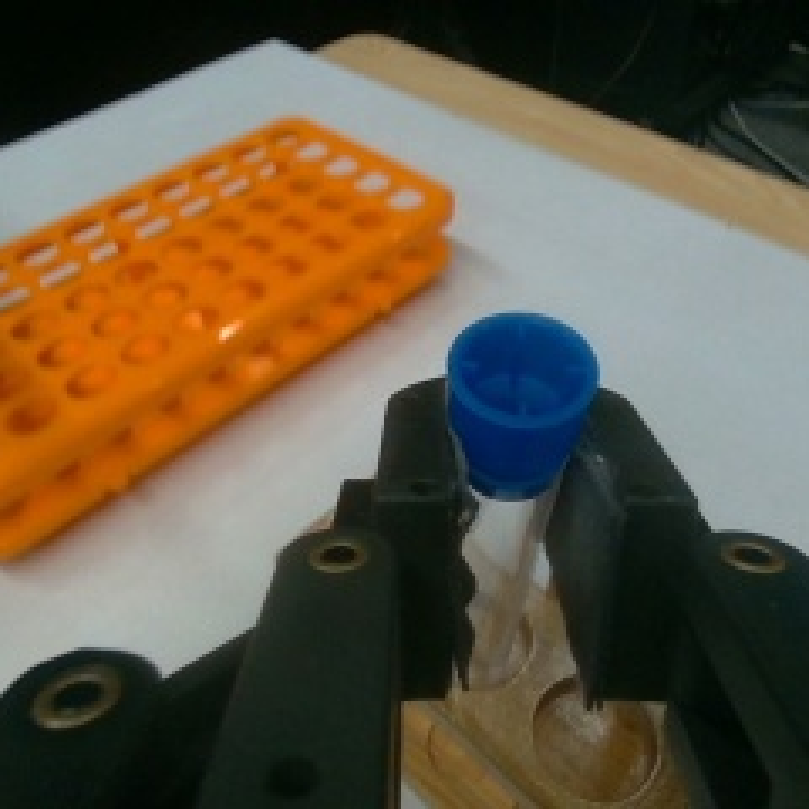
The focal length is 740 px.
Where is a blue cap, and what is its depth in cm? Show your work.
Pixel: (524, 369)
Endpoints: (450, 406), (588, 406)
Size in the image = 588 - 450 = 138 px
Actual size ≈ 1.3 cm
Depth = focal length · actual size / size in the image = 740 · 1.3 / 138 = 7.0 cm
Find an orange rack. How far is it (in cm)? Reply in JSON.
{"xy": [112, 332], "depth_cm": 28.7}
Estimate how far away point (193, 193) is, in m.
0.341
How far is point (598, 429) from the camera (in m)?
0.084
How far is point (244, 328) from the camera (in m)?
0.280
